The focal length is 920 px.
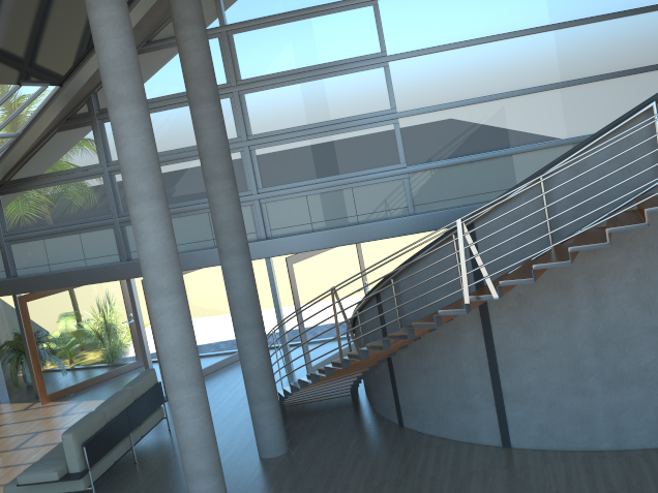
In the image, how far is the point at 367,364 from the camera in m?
11.0

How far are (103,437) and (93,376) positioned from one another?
19.7 ft

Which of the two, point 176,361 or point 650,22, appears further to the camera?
point 650,22

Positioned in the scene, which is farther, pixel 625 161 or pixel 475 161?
pixel 475 161

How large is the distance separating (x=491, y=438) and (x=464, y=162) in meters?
5.38

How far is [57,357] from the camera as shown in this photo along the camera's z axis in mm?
16476

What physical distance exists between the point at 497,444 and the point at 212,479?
3294 mm

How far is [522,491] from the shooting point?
9025 millimetres

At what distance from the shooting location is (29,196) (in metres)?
16.1

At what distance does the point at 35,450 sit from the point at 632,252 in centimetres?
902

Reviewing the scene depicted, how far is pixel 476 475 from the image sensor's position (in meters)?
9.61

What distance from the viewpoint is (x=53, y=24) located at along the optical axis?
11728 millimetres

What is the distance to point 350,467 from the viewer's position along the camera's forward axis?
1050 centimetres

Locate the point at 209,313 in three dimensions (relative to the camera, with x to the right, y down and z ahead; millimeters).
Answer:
(-2127, 1196, 16335)

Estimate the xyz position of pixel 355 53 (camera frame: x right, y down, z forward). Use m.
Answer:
(0.41, -3.04, 14.40)

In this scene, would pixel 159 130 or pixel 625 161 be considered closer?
pixel 625 161

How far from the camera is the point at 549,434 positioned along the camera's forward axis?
32.5 ft

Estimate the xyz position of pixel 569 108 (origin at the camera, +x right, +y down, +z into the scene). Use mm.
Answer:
(3758, -2167, 14327)

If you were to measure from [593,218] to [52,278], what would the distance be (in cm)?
1005

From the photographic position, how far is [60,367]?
16.5 meters

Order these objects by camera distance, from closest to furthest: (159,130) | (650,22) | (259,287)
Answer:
(650,22) < (159,130) < (259,287)

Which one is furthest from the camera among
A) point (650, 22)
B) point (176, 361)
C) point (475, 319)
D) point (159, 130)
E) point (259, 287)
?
point (259, 287)

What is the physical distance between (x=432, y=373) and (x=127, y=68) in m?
4.96
